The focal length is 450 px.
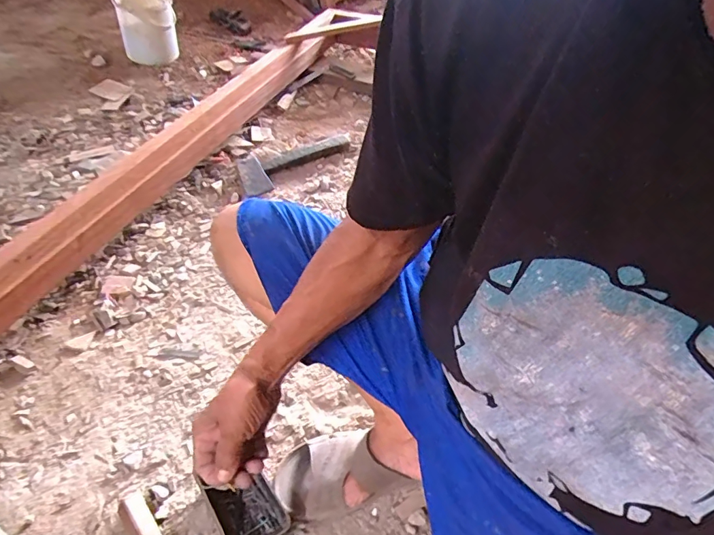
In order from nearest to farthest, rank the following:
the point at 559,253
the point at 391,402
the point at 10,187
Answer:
the point at 559,253
the point at 391,402
the point at 10,187

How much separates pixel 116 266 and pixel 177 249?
5.10 inches

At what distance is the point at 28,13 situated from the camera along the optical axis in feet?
5.94

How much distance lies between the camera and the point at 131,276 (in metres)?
0.96

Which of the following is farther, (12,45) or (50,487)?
(12,45)

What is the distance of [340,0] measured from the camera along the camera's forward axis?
2.06 meters

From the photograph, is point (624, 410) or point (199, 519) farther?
point (199, 519)

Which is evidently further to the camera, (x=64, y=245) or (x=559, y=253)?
(x=64, y=245)

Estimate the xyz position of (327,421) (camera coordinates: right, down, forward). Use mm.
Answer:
(-47, 250, 732)

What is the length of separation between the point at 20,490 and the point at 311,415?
0.43m

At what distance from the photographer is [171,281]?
950mm

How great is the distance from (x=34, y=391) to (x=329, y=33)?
139.0 centimetres

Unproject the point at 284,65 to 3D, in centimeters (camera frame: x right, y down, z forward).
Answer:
(-22.7, -63.4, 142.6)

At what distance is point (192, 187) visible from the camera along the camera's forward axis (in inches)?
45.11

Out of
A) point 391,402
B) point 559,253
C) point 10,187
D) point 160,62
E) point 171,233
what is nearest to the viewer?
point 559,253

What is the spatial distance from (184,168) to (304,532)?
866 millimetres

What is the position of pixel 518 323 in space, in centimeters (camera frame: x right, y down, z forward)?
(10.1, 3.5, 28.2)

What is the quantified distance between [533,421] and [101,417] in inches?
27.34

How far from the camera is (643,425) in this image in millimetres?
253

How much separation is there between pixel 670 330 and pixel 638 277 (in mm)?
31

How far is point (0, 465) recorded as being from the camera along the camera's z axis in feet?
2.25

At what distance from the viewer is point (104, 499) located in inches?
25.57

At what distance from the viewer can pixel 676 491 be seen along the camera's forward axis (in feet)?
0.83
